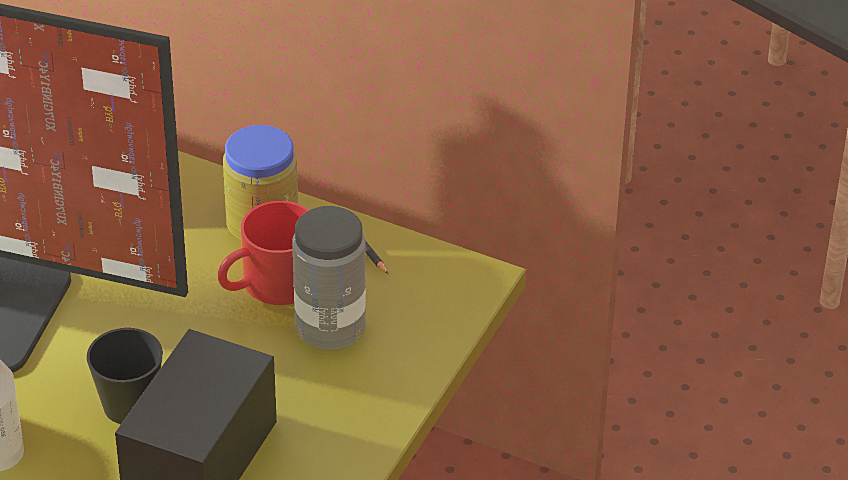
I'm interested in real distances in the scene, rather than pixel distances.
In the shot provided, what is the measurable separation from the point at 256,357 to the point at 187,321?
0.641ft

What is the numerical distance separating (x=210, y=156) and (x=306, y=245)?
72.2 cm

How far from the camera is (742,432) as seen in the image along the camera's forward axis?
343.2 cm

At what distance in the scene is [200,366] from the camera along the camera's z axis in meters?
2.538

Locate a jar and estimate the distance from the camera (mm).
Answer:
(257, 171), 2731 mm

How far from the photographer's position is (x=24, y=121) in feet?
8.245

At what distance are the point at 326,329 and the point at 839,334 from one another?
1.132 meters

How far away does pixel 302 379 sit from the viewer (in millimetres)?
2661

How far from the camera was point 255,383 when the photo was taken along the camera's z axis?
2.522 m

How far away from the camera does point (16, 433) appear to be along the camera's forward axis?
2.548 metres

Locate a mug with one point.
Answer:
[266,253]

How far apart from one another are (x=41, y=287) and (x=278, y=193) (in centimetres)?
27.2

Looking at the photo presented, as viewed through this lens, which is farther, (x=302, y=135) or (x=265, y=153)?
(x=302, y=135)

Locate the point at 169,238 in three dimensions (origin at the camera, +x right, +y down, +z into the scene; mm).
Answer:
(-255, -2, 2565)

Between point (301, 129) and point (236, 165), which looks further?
point (301, 129)

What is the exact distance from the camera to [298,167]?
3.231m

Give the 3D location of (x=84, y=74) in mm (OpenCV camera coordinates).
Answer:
(-324, -158, 2447)

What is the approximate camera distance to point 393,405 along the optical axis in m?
2.635

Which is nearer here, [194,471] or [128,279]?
[194,471]
